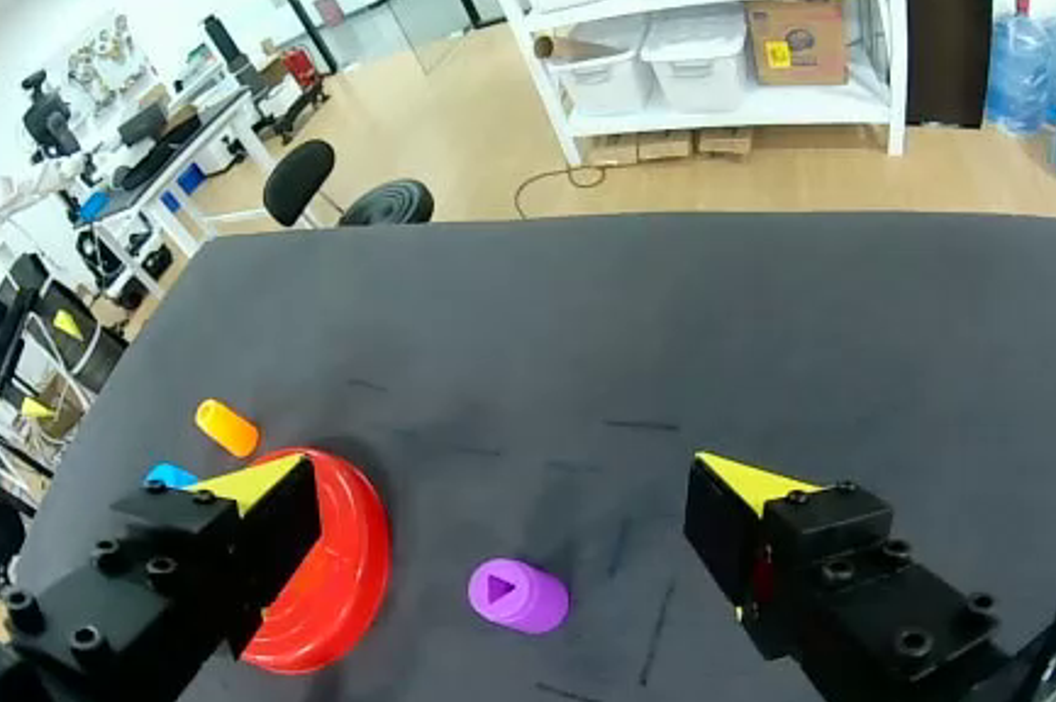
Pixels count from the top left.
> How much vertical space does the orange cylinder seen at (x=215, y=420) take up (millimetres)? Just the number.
52
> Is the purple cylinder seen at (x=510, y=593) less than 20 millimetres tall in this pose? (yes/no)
no
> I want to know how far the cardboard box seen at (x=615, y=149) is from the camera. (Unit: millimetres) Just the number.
1687
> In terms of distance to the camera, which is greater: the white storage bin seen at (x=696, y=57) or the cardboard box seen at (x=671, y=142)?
cardboard box
